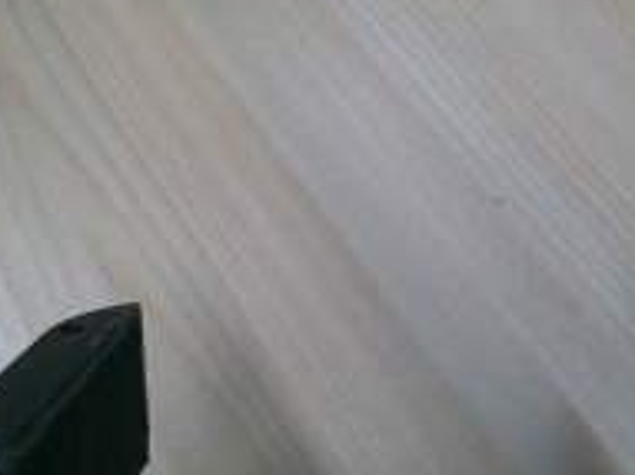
A straight line from the surface at (590,393) to the surface at (520,303) would be 19 millimetres long.
Measured from the camera, the surface at (520,303) is 127 millimetres away.
The photo places the surface at (530,61) at a depth of 149 millimetres.
The photo places the surface at (317,287) at a depth of 131 millimetres.
